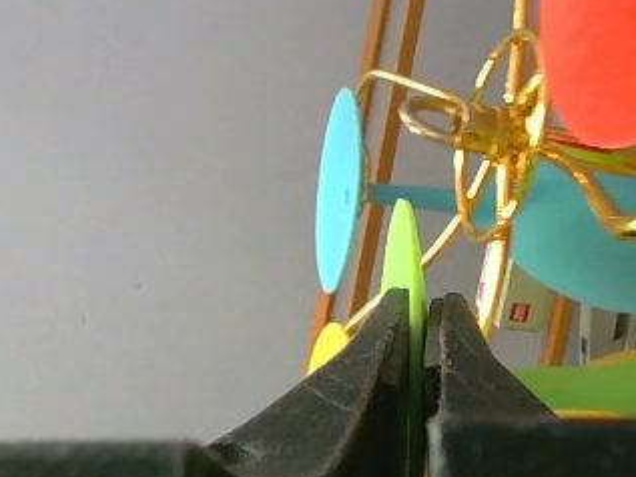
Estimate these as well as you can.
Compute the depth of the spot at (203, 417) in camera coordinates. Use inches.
The spot at (203, 417) has a depth from the camera of 28.3 inches.
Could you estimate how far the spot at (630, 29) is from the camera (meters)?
In this image, the depth of the spot at (630, 29) is roughly 0.103 meters.
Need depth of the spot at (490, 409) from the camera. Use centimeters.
The spot at (490, 409) lies at roughly 8.7 centimeters from the camera.
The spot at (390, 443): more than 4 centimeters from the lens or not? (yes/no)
Yes
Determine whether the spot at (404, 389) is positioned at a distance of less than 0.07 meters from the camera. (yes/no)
No
